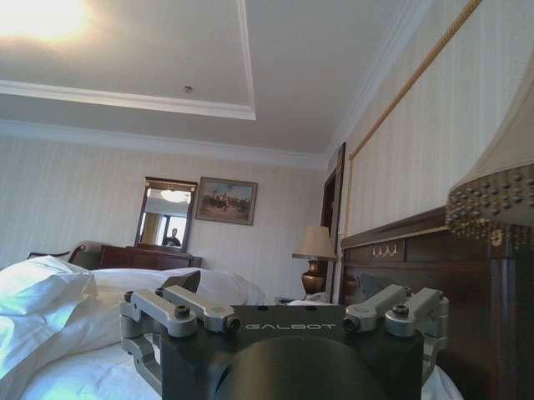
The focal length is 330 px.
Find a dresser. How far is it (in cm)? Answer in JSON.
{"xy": [147, 257], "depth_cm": 395.4}
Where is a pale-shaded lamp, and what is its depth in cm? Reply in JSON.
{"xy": [315, 247], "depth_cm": 299.9}
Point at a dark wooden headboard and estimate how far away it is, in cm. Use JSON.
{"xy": [485, 278], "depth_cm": 88.6}
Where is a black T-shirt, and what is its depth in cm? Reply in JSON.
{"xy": [171, 241], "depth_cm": 442.5}
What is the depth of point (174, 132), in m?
4.424
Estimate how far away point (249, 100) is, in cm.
355.2
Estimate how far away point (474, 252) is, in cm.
94.4
